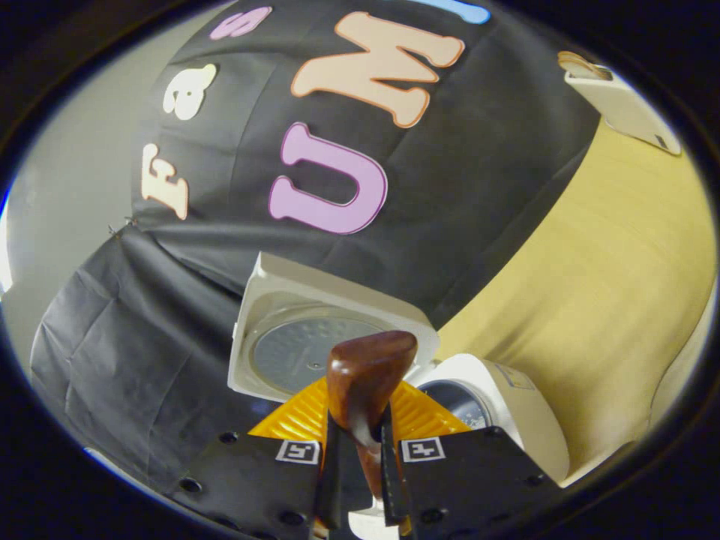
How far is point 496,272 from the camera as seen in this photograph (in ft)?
1.984

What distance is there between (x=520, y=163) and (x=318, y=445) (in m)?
0.641

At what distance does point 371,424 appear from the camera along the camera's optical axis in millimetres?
85

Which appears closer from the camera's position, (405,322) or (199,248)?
(405,322)

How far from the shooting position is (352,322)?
23.1 centimetres

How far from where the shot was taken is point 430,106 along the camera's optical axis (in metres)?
0.392

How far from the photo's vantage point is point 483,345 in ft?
1.413

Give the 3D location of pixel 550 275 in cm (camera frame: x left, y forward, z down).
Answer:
(-35.3, 34.6, 0.9)

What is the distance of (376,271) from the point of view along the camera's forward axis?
2.096ft

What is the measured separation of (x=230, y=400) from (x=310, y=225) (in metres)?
0.760

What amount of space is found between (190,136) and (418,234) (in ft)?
2.492

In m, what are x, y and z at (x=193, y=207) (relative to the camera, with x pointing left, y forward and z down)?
(0.525, 0.609, -0.229)

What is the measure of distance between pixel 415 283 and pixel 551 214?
0.405 m

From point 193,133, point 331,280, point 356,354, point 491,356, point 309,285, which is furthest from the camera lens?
point 193,133

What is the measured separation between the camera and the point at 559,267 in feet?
1.084

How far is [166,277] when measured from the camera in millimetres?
632

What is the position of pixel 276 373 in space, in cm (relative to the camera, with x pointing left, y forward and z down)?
(10.4, 26.1, 14.4)

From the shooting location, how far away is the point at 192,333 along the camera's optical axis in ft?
2.220

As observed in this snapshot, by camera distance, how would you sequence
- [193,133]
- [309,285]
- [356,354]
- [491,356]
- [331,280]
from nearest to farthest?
[356,354]
[309,285]
[331,280]
[491,356]
[193,133]

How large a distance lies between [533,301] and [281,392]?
1.496 ft

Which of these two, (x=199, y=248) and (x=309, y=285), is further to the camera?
(x=199, y=248)

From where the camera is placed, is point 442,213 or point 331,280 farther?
point 442,213

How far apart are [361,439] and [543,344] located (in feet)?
1.216
